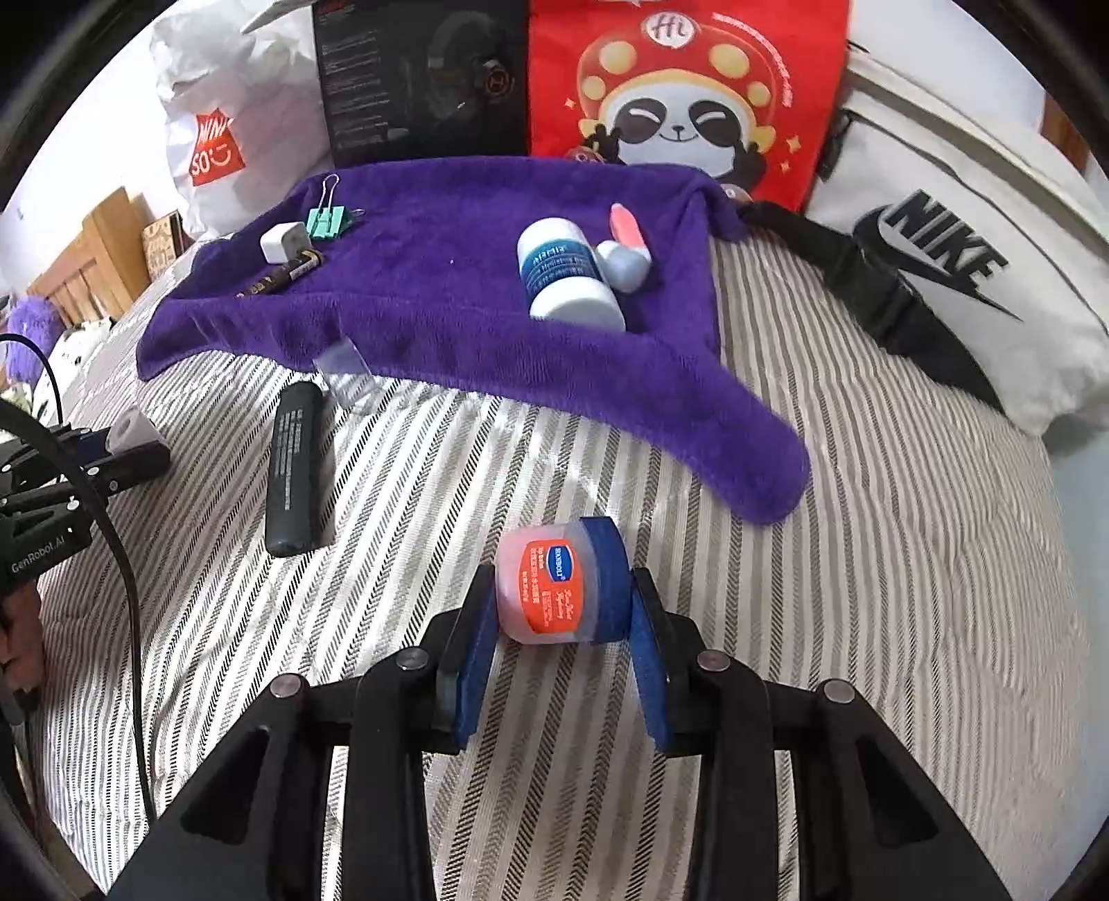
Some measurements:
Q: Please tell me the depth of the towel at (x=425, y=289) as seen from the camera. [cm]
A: 20.5 centimeters
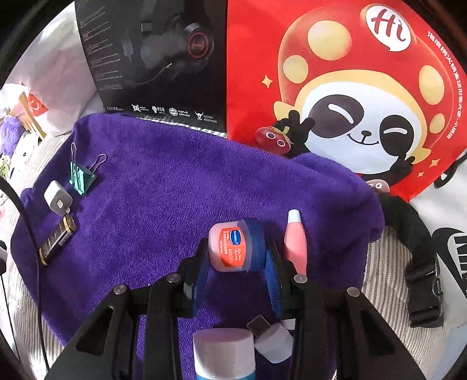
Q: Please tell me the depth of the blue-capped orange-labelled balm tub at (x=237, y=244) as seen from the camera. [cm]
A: 10.7 centimeters
